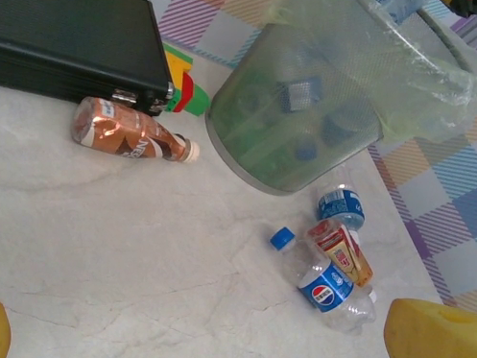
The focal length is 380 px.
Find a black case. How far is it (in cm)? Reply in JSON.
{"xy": [5, 16], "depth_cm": 40.0}
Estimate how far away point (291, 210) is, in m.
0.594
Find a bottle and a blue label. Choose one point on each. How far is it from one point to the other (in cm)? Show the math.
Bottle: at (345, 306), depth: about 47.7 cm
Blue label: at (329, 290), depth: about 46.7 cm
Gap across the image: about 3.3 cm
Depth gap = 47.7 - 46.7 = 1.0 cm
Distance = sqrt(gap across the image^2 + depth gap^2) = sqrt(3.3^2 + 1.0^2) = 3.4 cm
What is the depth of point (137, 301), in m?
0.376
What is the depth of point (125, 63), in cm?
46.6
